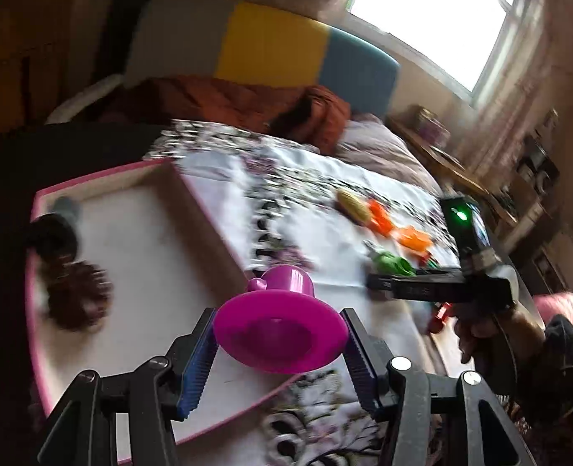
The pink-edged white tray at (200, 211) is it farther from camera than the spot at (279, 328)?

Yes

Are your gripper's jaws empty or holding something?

They are holding a shiny magenta object between them.

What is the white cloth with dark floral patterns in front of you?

It looks like a patterned tablecloth or sheet spread over the surface.

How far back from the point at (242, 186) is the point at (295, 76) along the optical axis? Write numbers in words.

Four hundred eighty-six millimetres

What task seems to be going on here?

You seem to be picking up or placing an object at a container, while another gripper handles small items on the right.

